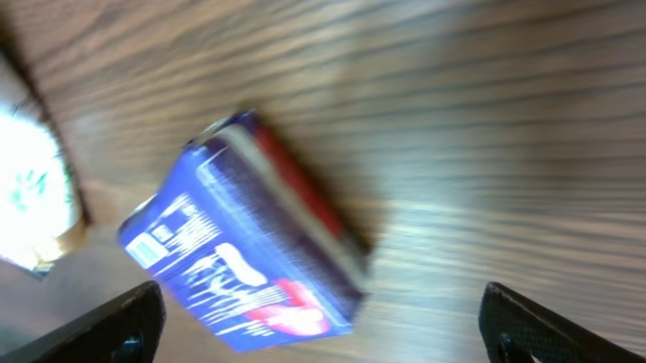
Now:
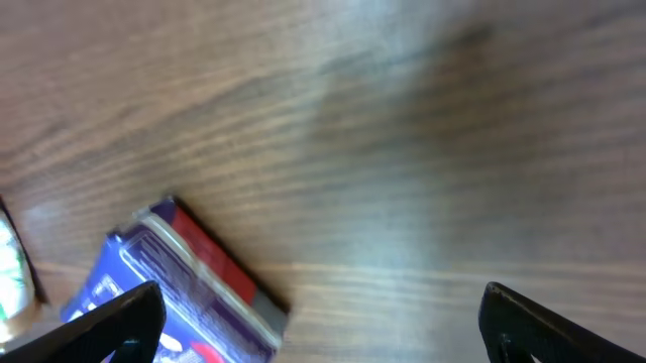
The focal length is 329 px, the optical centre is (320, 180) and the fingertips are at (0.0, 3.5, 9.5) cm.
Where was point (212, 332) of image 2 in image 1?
[301, 270]
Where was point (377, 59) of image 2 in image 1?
out of view
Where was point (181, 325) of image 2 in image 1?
[267, 259]
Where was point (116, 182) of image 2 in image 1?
[180, 90]
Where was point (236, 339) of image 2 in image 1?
[328, 279]
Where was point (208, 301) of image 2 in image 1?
[297, 236]
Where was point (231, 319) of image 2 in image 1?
[322, 257]
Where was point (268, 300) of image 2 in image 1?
[354, 240]
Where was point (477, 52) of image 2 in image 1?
out of view
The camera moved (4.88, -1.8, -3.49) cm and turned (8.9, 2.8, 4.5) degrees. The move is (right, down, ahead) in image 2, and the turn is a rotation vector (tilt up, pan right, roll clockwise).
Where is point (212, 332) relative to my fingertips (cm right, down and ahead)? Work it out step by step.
In image 1: (301, 270)
Lens distortion: small
With the camera's turn undone = (301, 270) rotated by (-8.9, -2.8, -4.5) degrees = (293, 330)
Shift in x = 293 - 212 = 81 px
Pixels from centre = 293 - 320 = -27 px
Depth = (focal length * move right - pixels from centre * move ahead) / shift = (329 * 4.88 - (-27) * (-3.49)) / 81 = (1605.52 - 94.23) / 81 = 1511.29 / 81 = 18.7 cm
Right of the camera = (x - centre x) * depth / focal length = (212 - 320) * 18.7 / 329 = -6.1 cm
Down from the camera = (y - centre y) * depth / focal length = (332 - 180) * 18.7 / 329 = 8.6 cm
From the fingertips = (right, down, depth) - fingertips = (-6.1, 8.6, 18.7) - (0.0, 3.5, 9.5) = (-6.1, 5.1, 9.2) cm
Would the fingertips close on that exact spot? no
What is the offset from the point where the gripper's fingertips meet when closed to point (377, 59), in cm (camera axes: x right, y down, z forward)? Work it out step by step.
In image 1: out of view, so can't triangulate
Depth ≈ 14.6 cm
Right of the camera = (x - centre x) * depth / focal length = (377 - 320) * 14.6 / 329 = 2.5 cm
Down from the camera = (y - centre y) * depth / focal length = (59 - 180) * 14.6 / 329 = -5.4 cm
From the fingertips = (right, down, depth) - fingertips = (2.5, -5.4, 14.6) - (0.0, 3.5, 9.5) = (2.5, -8.9, 5.1) cm
Would the fingertips close on that exact spot? no
